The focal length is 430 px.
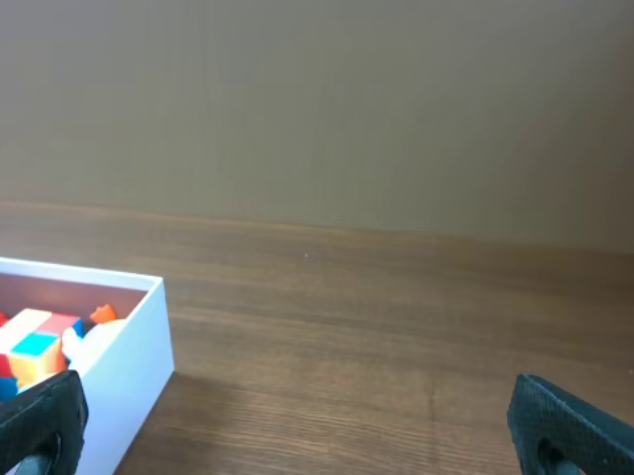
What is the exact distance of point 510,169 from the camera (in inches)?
22.85

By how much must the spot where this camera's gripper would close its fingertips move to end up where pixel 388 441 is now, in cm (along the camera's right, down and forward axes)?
(5.5, 11.1, 21.1)

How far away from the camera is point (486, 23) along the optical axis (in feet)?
1.666

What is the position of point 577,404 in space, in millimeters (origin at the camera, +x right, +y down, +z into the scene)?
(47, 30, 78)

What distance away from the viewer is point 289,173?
1.999 feet

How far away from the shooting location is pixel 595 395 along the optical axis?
1.188ft

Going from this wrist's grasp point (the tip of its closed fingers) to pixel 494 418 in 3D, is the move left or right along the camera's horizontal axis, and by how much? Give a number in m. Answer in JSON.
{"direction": "right", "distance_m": 0.139}

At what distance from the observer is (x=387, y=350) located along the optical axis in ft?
1.300

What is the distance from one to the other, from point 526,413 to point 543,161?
56.1 centimetres

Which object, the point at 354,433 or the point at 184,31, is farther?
the point at 184,31

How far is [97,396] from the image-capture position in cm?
23.9

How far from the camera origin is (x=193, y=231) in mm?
598

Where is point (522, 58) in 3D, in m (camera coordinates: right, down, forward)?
(0.247, -0.216, 0.522)

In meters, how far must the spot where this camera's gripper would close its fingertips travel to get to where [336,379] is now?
0.277

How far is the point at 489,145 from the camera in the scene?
1.866 ft

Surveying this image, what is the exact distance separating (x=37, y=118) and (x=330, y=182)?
17.29 inches

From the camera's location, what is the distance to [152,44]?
54.9 centimetres

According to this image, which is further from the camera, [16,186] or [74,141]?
[16,186]

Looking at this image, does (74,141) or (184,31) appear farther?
(74,141)

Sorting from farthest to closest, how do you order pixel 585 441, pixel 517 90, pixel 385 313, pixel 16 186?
pixel 16 186 > pixel 517 90 > pixel 385 313 > pixel 585 441

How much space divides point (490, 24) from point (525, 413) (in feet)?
1.746

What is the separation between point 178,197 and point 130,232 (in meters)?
0.094

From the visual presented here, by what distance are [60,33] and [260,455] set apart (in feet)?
1.913

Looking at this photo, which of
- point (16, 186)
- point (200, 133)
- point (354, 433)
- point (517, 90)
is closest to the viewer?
point (354, 433)

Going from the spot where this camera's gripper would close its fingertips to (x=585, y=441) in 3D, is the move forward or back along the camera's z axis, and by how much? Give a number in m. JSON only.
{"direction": "back", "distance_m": 0.022}

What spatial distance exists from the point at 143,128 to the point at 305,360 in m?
0.419

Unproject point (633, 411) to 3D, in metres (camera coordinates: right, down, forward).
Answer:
(0.252, 0.138, 0.348)
